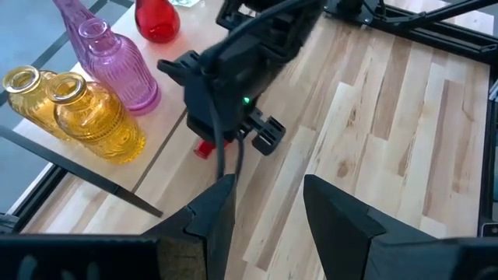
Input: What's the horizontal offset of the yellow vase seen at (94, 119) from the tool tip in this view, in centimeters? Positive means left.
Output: +16.4
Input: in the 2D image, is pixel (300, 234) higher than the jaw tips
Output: no
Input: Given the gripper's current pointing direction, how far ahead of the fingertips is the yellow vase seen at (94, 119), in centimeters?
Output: 14.2
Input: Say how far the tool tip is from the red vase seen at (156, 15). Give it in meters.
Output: 0.374
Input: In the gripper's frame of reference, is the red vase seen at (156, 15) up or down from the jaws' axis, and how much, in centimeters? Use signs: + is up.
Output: +10.7
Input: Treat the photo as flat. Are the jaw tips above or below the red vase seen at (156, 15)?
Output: below
